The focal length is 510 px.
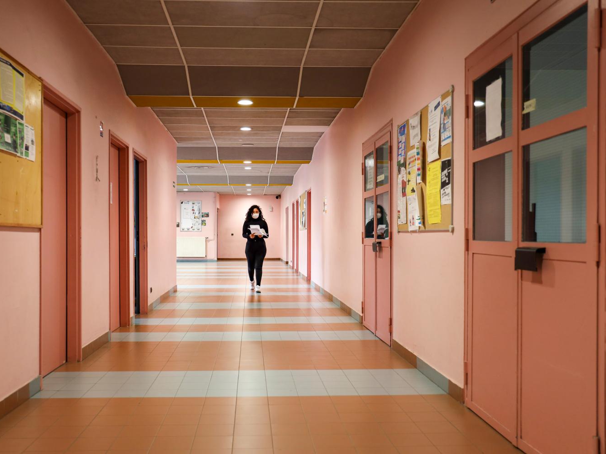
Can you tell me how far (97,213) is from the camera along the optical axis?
4.95 meters

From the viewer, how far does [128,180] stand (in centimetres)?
606

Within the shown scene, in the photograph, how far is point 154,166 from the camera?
772 centimetres

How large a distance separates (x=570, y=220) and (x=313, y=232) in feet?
28.9

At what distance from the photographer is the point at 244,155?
11154mm

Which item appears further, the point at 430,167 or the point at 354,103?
the point at 354,103

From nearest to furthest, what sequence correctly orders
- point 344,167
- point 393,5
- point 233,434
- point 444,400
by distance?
1. point 233,434
2. point 444,400
3. point 393,5
4. point 344,167

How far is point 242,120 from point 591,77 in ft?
21.5

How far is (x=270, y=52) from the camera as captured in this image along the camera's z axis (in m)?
5.26

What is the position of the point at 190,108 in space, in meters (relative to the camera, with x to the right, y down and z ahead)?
(-1.63, -1.73, 7.40)

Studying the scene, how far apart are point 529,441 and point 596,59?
1.80m

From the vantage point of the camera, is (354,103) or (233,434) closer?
(233,434)

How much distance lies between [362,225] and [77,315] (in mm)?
3349

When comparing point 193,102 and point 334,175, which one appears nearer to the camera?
point 193,102

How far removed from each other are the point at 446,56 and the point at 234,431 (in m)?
2.88

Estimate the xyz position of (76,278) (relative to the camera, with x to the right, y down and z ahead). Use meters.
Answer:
(-1.94, 0.44, 4.34)

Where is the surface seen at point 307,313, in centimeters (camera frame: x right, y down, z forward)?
(6, 123, 728)

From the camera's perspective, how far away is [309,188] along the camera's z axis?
38.2 ft

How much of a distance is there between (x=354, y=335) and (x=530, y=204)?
3.43 m

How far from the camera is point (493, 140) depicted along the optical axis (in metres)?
2.95

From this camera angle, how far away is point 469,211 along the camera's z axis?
3229mm

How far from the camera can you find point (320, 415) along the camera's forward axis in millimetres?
3127

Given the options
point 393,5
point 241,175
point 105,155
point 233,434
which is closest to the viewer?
point 233,434
